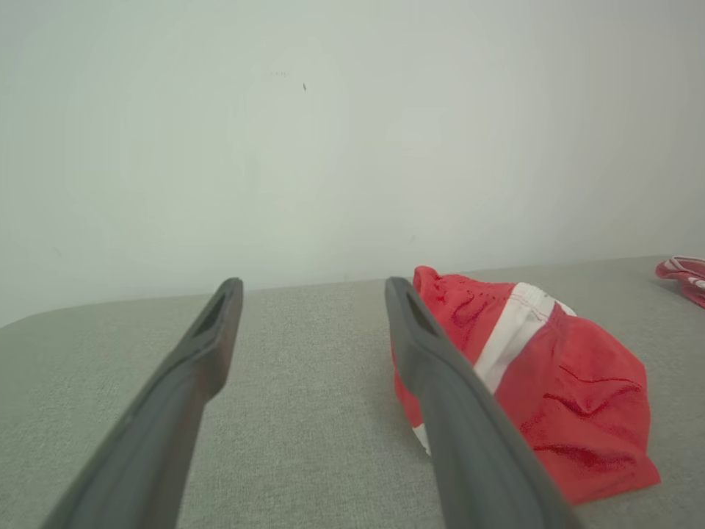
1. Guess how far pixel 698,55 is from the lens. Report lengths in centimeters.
65.0 centimeters
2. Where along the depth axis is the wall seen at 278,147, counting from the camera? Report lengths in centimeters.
54.5 centimeters
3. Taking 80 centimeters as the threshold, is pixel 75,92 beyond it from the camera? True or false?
false
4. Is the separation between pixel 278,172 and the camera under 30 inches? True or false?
true
